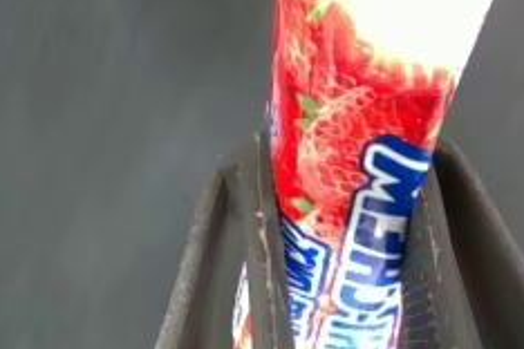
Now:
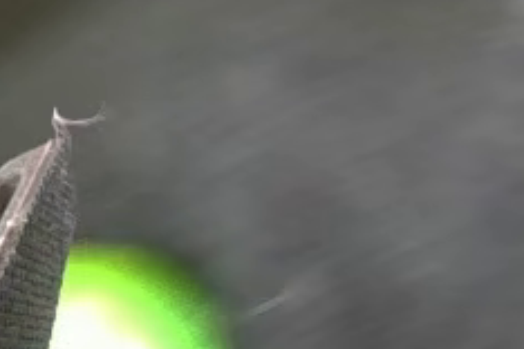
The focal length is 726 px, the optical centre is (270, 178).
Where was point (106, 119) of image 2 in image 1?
out of view
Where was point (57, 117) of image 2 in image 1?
out of view
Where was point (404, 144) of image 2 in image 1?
out of view
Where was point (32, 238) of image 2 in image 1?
on the gripper
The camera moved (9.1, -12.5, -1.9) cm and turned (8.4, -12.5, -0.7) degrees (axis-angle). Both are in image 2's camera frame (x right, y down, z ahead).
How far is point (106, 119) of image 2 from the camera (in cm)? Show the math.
In image 1: out of view, so can't triangulate
Depth: about 21.6 cm
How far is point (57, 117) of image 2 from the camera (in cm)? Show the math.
In image 1: out of view, so can't triangulate
Depth: about 21.4 cm
